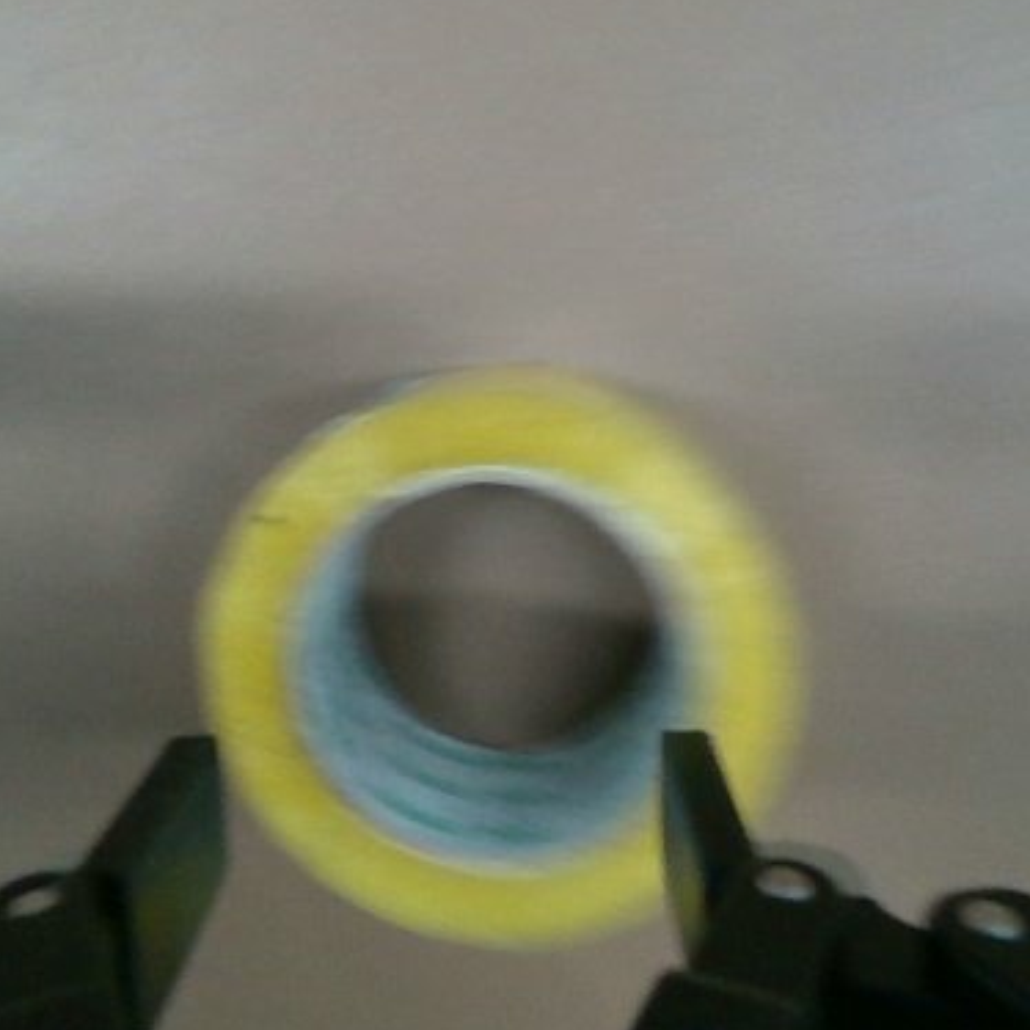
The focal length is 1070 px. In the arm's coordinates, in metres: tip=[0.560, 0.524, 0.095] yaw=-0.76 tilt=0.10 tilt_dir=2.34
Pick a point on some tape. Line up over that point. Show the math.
Tape: pixel (486, 846)
Going straight down, the gripper lands at: (493, 618)
Error right in the image ≈ 0.002 m
Error up in the image ≈ -0.035 m
Image right, in the arm's axes = (cos(yaw), sin(yaw)) = (cos(-0.76), sin(-0.76)) = (0.725, -0.689)
Image up, in the arm's axes = (-sin(yaw), cos(yaw)) = (0.689, 0.725)
Move = error right × image right + error up × image up = 0.002 × (0.725, -0.689) + (-0.035) × (0.689, 0.725) = (-0.023, -0.027) m
Target = tip + move = (0.560, 0.524) + (-0.023, -0.027) = (0.537, 0.497) m
Length of the move = √((-0.023)² + (-0.027)²) = 0.035 m
Lined up before the move (within 0.02 m)? 0.035 ≥ 0.02, so no
